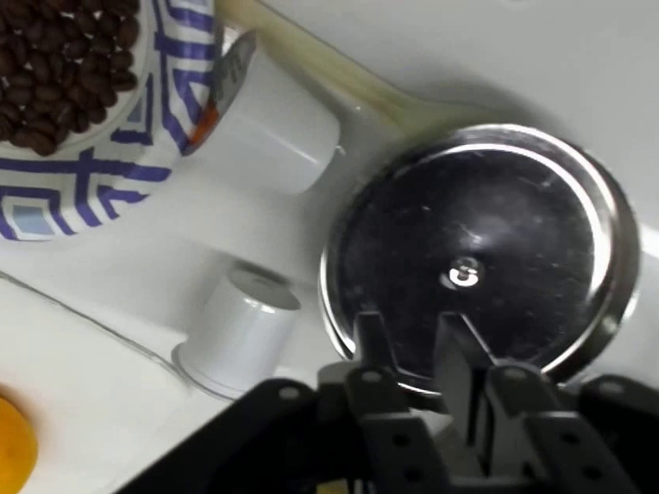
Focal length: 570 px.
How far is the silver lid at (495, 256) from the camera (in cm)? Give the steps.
Actual size ≈ 12.7 cm
Edge pixels: (318, 287), (639, 232)
Size in the image = √((639 - 318)² + (287 - 232)²) = 326 px
Depth = focal length × actual size / size in the image = 570 × 12.7 / 326 = 22.2 cm
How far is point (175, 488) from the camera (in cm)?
9.3
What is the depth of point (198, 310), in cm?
27.5
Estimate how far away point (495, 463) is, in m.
0.123
